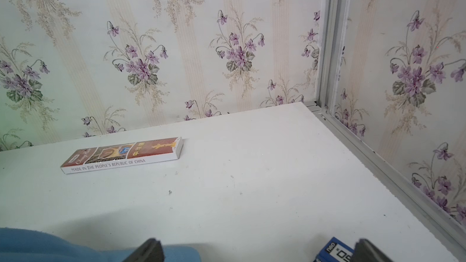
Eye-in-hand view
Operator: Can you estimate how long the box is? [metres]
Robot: ~0.195m.
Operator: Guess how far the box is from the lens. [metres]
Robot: ~0.344m.
